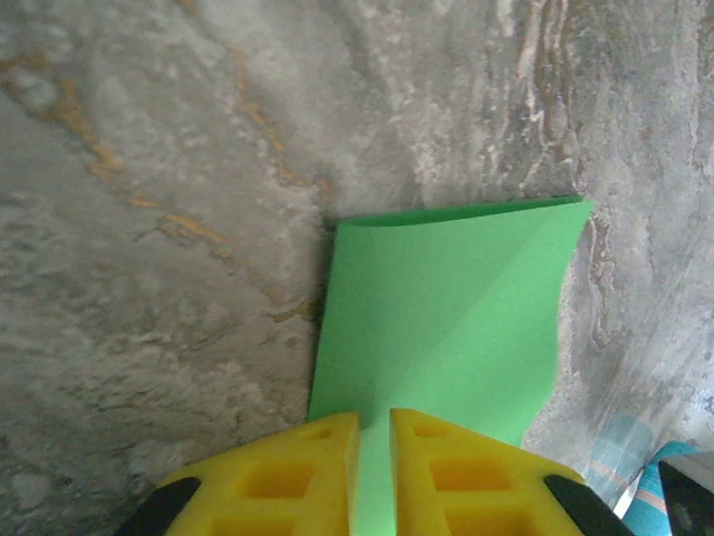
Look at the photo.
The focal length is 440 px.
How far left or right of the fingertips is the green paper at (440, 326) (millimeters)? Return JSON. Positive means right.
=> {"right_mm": 16}
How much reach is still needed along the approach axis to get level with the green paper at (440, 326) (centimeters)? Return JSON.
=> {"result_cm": 1.6}
